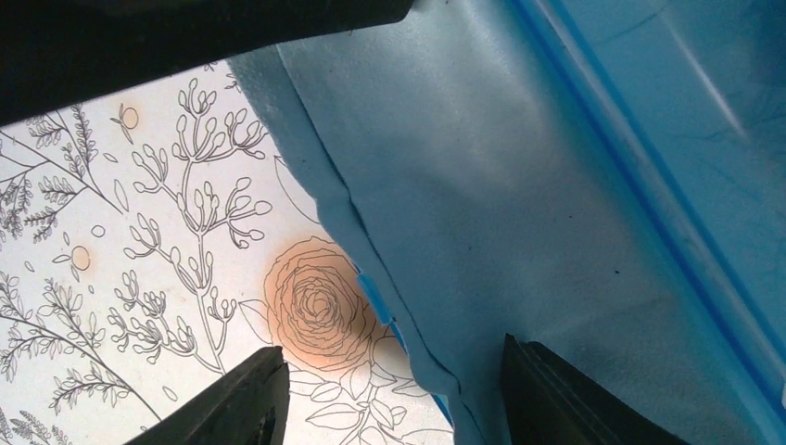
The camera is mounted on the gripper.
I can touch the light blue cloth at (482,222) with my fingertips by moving 20 millimeters to the right, 29 millimeters up and 19 millimeters forward.
